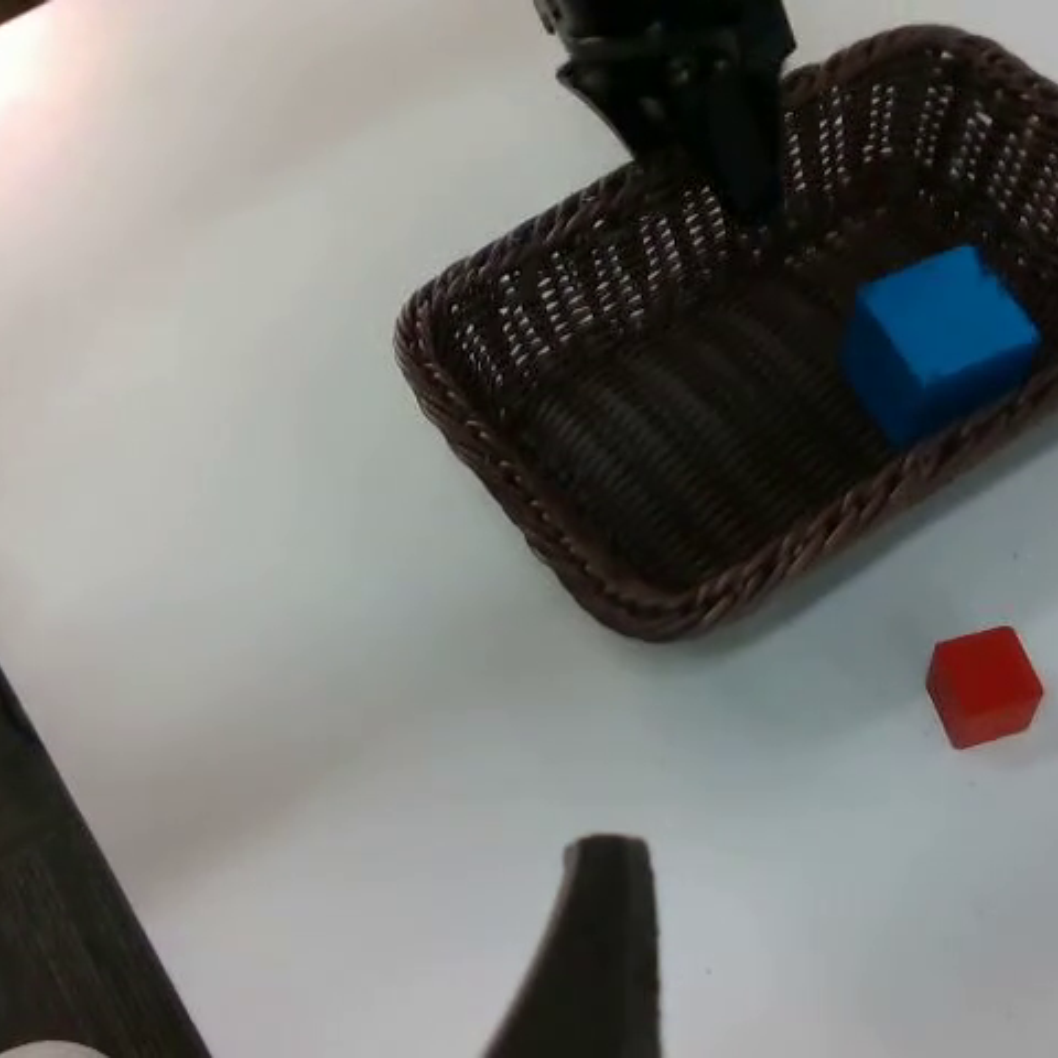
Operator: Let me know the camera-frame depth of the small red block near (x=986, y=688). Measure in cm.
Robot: Maybe 46.0 cm.
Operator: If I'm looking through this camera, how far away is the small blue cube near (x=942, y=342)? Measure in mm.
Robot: The camera is 493 mm from the small blue cube near (x=942, y=342).
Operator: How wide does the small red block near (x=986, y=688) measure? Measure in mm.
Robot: 33 mm or so.
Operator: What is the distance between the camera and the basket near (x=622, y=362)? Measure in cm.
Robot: It's roughly 57.5 cm from the lens.
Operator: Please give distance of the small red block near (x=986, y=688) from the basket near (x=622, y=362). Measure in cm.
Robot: 20.9 cm
